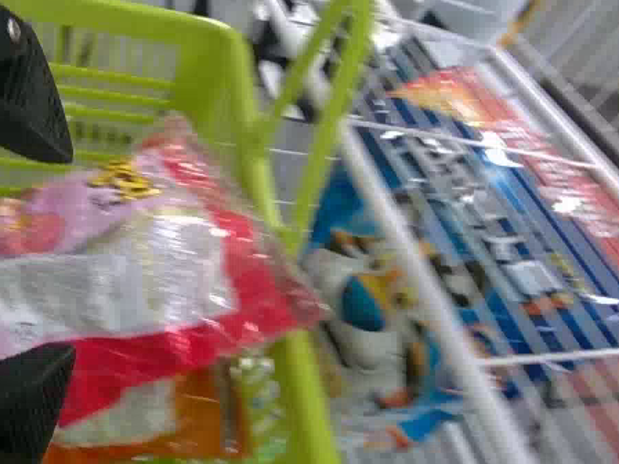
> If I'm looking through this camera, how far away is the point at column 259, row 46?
229.4 centimeters
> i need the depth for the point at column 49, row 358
15.2 centimeters
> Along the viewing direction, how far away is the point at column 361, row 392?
44.7 centimeters
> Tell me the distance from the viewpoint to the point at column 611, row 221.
42.0 centimeters
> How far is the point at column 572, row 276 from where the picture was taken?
39.5 centimeters
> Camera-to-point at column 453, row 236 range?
42.4 centimeters
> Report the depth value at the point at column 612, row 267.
40.0 centimeters
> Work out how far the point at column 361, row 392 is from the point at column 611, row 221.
23.1 centimeters
